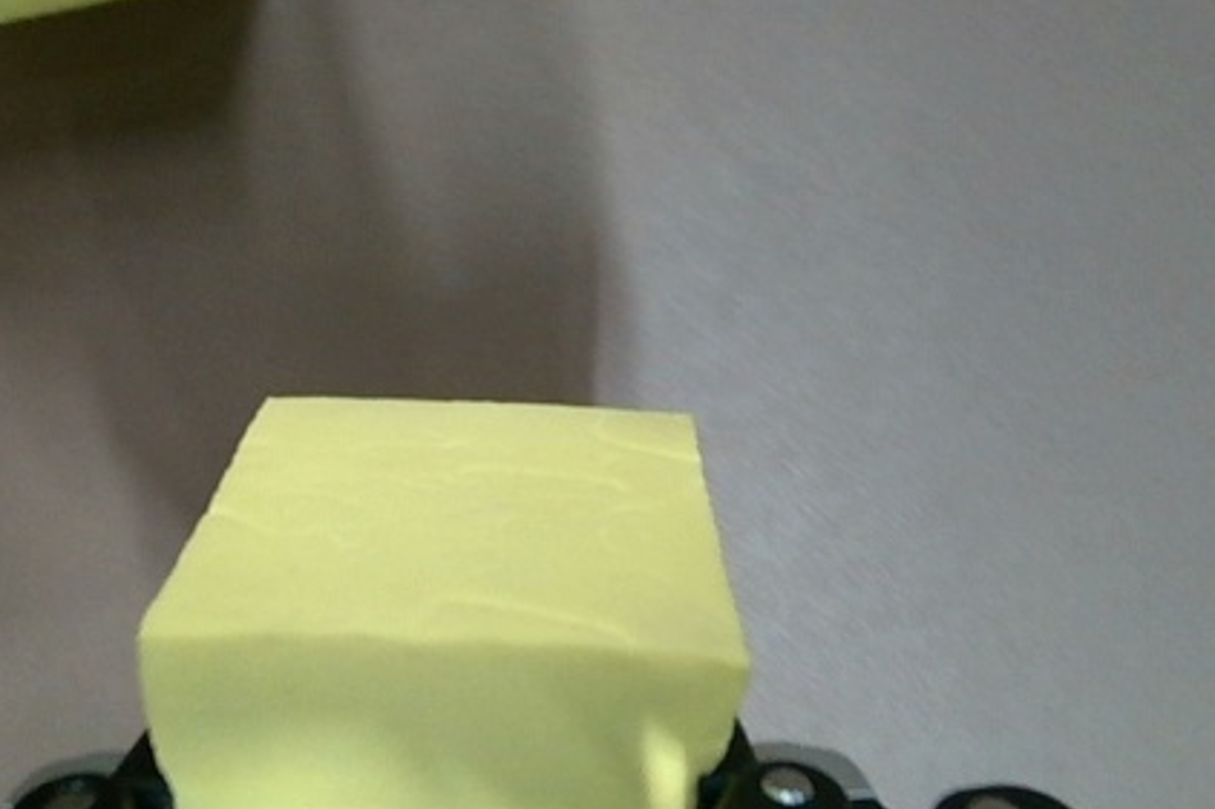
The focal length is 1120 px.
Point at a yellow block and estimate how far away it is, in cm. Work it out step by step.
Location: (444, 660)
Opposite edges: (142, 678), (744, 678)
Span in pixels = 744 - 142 = 602 px
Physical span: about 5.9 cm
Depth = focal length * physical span / span in pixels = 1120 * 5.9 / 602 = 11.0 cm
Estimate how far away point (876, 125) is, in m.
0.194
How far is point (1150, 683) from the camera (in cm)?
21.9
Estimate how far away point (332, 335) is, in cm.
19.6
